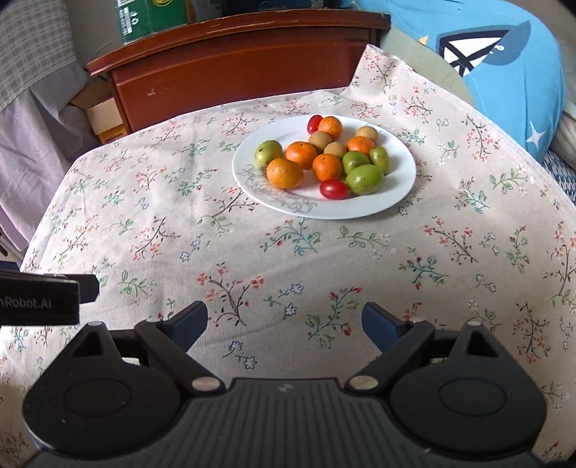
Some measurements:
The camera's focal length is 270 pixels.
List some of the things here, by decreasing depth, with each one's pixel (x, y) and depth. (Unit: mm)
- brown cardboard box: [98, 90]; 531 mm
- brown cardboard box: [105, 119]; 468 mm
- brown wooden cabinet: [161, 77]; 343 mm
- red tomato: [313, 124]; 324 mm
- brown round fruit: [369, 132]; 289 mm
- brown round fruit: [319, 139]; 287 mm
- green fruit: [268, 151]; 277 mm
- brown round fruit: [337, 149]; 275 mm
- green fruit: [379, 156]; 257 mm
- green fruit: [351, 160]; 254 mm
- white plate: [306, 200]; 248 mm
- brown round fruit: [282, 173]; 245 mm
- red tomato: [332, 189]; 243 mm
- green fruit: [364, 179]; 234 mm

